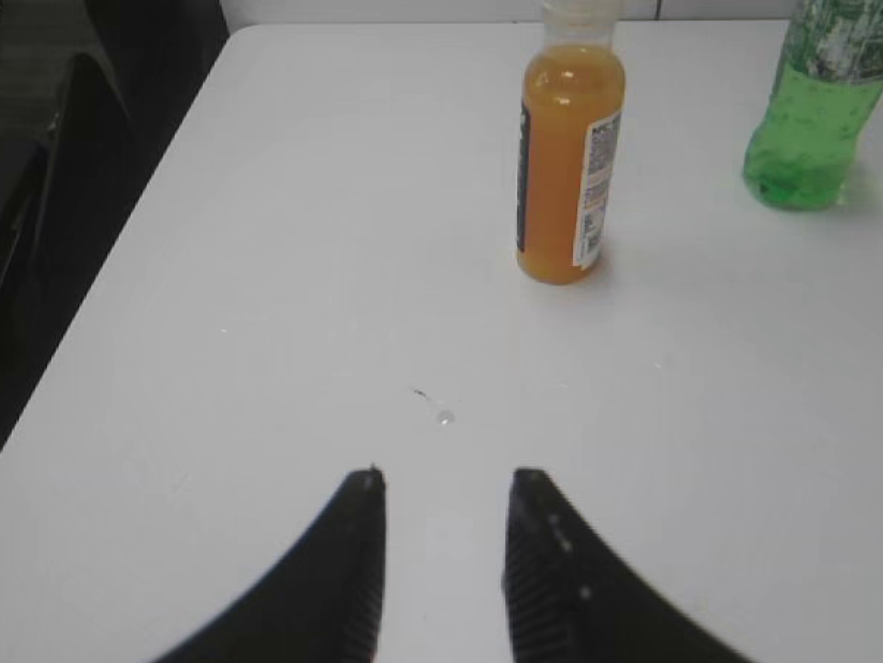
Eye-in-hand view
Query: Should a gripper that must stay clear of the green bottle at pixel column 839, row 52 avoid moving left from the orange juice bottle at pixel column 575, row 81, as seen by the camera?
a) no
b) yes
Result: a)
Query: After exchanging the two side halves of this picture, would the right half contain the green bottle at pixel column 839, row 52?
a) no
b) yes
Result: a)
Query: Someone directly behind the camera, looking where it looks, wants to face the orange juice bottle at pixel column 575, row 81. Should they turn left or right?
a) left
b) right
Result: b)
